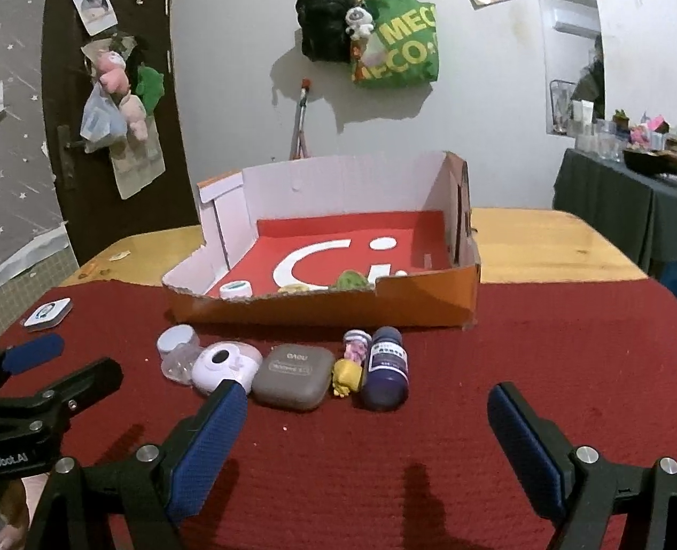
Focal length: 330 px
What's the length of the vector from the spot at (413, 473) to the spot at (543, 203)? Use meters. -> 1.457 m
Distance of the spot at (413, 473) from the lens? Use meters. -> 0.143 m
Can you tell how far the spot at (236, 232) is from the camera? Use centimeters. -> 42.0 cm
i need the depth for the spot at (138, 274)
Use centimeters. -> 45.8 cm
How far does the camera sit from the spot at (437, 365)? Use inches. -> 8.3 in
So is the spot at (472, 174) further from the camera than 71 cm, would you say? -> yep
